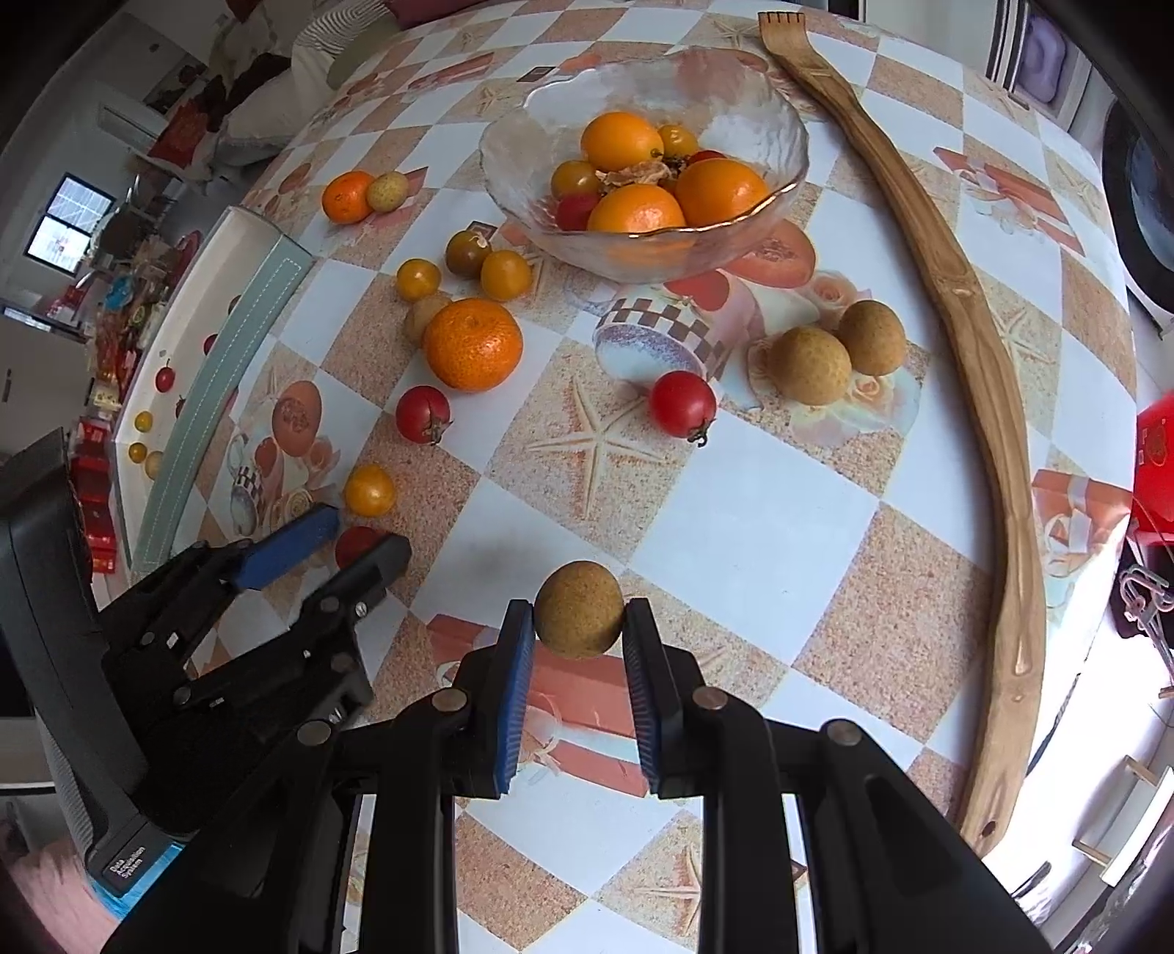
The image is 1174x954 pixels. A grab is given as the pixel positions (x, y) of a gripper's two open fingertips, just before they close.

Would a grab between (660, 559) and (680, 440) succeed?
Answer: No

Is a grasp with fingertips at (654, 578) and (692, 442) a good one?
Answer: No

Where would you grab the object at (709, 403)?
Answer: [[624, 426], [745, 400]]

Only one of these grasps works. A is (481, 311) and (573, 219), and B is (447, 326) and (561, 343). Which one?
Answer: B

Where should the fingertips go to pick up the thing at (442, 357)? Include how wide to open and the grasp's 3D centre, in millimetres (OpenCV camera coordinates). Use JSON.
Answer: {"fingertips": [[440, 412], [537, 304]], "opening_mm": 58, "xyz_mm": [-34, -57, 169]}

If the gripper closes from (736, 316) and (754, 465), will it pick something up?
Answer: No

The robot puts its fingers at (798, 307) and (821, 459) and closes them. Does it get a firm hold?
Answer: Yes

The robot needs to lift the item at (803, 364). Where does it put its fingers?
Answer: [[738, 345], [867, 411]]

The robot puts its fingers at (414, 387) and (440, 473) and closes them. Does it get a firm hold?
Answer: Yes

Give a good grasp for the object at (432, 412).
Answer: [[412, 374], [460, 479]]

